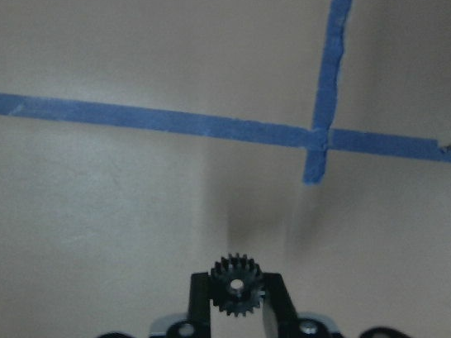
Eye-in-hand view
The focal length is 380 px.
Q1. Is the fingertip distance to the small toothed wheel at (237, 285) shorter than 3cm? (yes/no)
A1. Yes.

